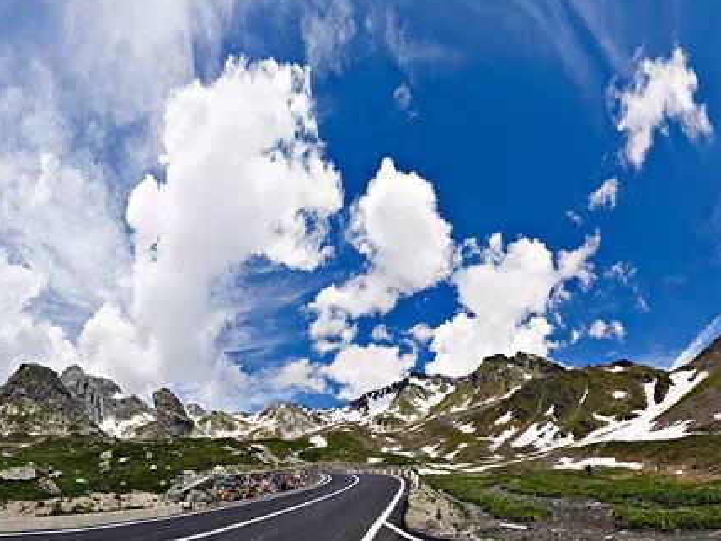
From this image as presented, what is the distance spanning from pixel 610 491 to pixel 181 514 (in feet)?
90.8

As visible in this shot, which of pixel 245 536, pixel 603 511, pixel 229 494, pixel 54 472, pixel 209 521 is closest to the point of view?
pixel 245 536

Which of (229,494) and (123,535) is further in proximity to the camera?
(229,494)

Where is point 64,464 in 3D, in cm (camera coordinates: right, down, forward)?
(-3232, 2122, 6800)

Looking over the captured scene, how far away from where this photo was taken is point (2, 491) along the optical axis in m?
40.3

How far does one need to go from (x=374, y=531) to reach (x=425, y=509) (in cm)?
637

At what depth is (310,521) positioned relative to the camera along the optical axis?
23.7 metres

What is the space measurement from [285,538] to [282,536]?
46 cm

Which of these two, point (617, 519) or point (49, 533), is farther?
point (617, 519)

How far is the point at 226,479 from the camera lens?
47.5 metres

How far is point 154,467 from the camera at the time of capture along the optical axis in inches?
2737

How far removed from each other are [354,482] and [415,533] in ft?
150

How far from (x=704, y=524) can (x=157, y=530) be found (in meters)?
19.3

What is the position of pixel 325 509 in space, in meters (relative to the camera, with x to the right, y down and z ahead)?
(-1.63, 11.70, 29.66)

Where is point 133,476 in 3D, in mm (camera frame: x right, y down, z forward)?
(-21956, 19990, 60004)

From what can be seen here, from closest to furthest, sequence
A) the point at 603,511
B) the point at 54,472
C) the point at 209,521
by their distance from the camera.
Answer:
the point at 209,521 < the point at 603,511 < the point at 54,472

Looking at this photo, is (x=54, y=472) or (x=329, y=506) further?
(x=54, y=472)

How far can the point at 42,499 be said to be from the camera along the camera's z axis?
38.2 metres

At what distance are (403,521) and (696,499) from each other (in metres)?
20.4

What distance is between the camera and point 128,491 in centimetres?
4738

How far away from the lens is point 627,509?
27.7 m

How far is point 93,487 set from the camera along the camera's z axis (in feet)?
155

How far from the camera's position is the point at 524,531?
69.6ft
